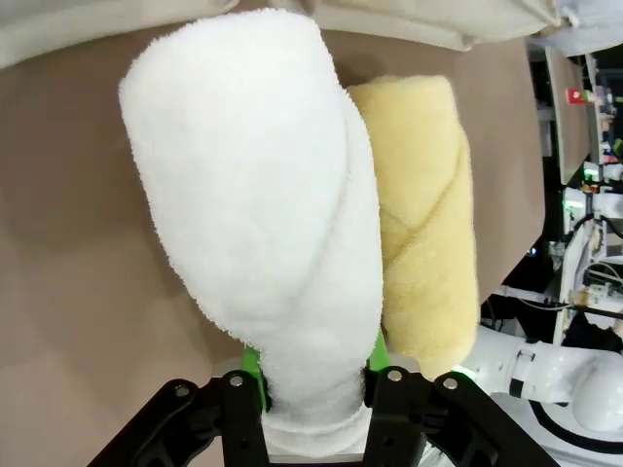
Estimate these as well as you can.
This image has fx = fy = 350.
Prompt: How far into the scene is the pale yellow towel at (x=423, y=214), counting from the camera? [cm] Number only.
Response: 21.1

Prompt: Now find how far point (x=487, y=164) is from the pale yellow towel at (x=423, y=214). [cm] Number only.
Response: 24.9

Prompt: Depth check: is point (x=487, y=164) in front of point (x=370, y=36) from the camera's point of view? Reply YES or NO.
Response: NO

